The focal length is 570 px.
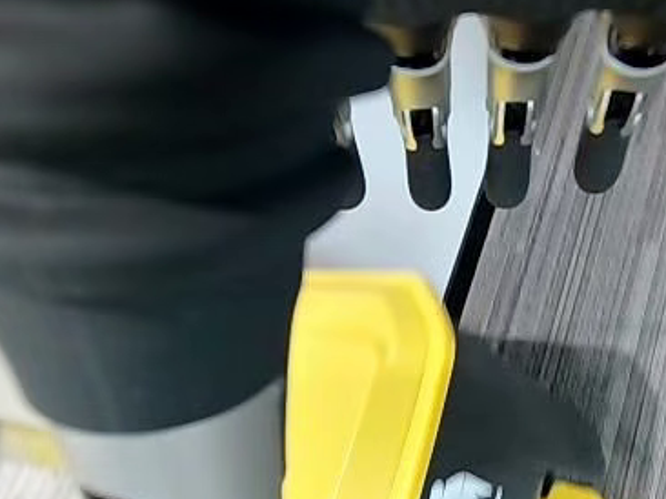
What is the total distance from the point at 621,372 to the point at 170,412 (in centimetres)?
73.5

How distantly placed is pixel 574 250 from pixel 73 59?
842mm

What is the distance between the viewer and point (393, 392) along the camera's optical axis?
381 millimetres

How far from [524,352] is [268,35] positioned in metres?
0.804

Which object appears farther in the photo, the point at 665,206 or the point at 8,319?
the point at 665,206

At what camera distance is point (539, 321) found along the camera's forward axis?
31.07 inches

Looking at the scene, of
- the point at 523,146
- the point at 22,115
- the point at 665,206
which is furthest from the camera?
the point at 665,206

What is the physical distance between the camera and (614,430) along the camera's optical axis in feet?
2.128

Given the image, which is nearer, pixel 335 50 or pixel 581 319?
pixel 335 50

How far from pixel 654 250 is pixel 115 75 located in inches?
31.68

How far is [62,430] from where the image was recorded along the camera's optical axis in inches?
2.48

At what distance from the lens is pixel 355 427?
38.8 cm

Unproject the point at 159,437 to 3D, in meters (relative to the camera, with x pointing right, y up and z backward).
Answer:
(-0.019, -0.021, -0.063)

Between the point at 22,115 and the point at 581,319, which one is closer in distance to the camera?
the point at 22,115

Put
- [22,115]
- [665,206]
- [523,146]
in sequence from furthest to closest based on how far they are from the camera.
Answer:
[665,206] → [523,146] → [22,115]

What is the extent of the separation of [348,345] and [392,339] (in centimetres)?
4.1

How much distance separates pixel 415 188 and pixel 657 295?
2.072 feet

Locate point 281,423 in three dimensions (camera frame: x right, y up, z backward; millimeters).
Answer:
(-7, -24, -78)

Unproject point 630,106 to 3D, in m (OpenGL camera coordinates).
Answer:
(0.075, 0.036, -0.139)

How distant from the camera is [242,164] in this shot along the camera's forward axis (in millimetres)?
52

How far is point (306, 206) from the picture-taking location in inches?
2.49

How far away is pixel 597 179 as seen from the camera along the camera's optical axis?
16.9 centimetres

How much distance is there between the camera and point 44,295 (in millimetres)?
56
